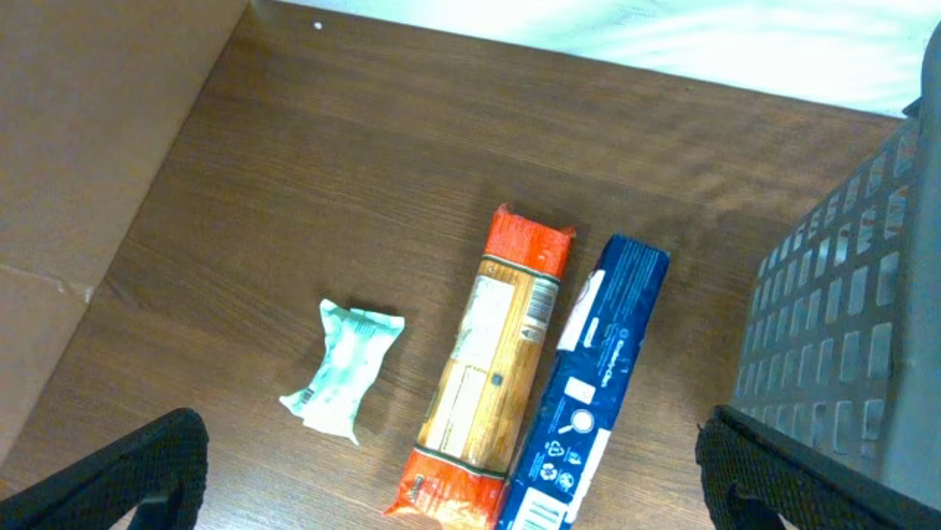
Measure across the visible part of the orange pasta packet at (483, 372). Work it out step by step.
True size ≈ 7.5 cm
Opposite edges: (449, 360), (527, 389)
Size in the image = sqrt((527 - 449)^2 + (389 - 360)^2) = 83 px
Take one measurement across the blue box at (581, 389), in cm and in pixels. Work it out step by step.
True size ≈ 6.0 cm
Opposite edges: (550, 378), (621, 405)
Size in the image = sqrt((621 - 550)^2 + (405 - 378)^2) = 76 px
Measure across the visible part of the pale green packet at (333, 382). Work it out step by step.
True size ≈ 11.7 cm
Opposite edges: (315, 429), (363, 309)
Size in the image = sqrt((363 - 315)^2 + (429 - 309)^2) = 129 px
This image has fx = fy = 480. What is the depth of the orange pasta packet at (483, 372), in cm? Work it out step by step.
Distance = focal length * true size / size in the image = 480 * 7.5 / 83 = 43.4 cm
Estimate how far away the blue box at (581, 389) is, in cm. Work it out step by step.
Distance = focal length * true size / size in the image = 480 * 6.0 / 76 = 37.9 cm
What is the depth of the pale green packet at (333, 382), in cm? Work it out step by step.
Distance = focal length * true size / size in the image = 480 * 11.7 / 129 = 43.5 cm
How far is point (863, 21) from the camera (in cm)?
41.1
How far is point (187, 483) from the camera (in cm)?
7.8
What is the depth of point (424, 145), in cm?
53.8
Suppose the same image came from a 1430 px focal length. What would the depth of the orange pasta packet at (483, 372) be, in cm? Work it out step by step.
Distance = focal length * true size / size in the image = 1430 * 7.5 / 83 = 129.2 cm
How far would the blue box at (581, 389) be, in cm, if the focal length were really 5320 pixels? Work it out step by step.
Distance = focal length * true size / size in the image = 5320 * 6.0 / 76 = 420.0 cm
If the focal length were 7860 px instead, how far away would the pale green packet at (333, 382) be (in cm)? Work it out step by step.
Distance = focal length * true size / size in the image = 7860 * 11.7 / 129 = 712.9 cm
